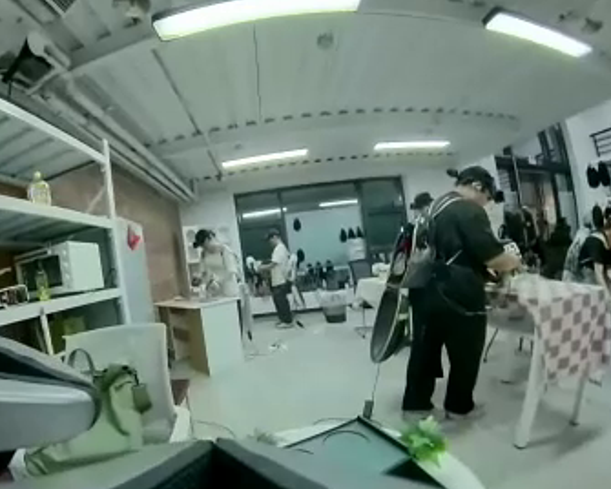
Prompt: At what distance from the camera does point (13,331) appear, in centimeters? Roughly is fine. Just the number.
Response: 92

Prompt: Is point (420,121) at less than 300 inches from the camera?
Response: Yes

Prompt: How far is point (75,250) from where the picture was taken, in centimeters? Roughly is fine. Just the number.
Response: 101

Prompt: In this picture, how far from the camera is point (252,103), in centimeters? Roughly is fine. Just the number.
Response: 302

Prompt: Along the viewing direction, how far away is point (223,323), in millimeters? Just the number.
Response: 2512

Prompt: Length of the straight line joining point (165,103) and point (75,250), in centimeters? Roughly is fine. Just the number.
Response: 214

